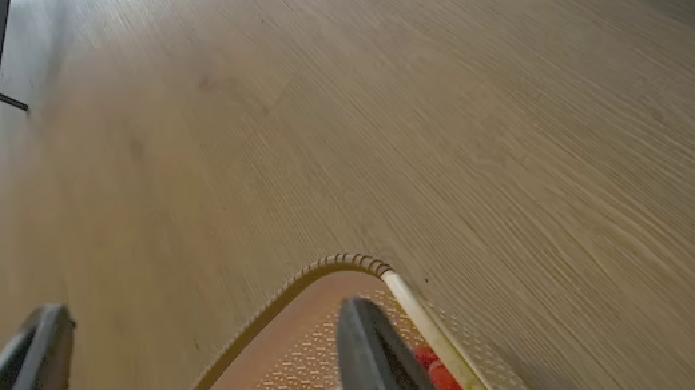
### Camera-to-surface at <652, 342> range, in millimetres? Leave out the unit.
479

### Camera distance of the black-legged table @ <4, 2>, in millimetres? Leave out the unit.
1455

### Kindly provide the distance between the surface at <338, 111> and the surface at <67, 36>. Use millimetres. Leave out the unit.
900

### Is the surface at <128, 241> out past 400 mm from the camera? (Y/N)
Y

### What's the depth to the surface at <338, 111>, in millimetres? Leave out the unit.
743

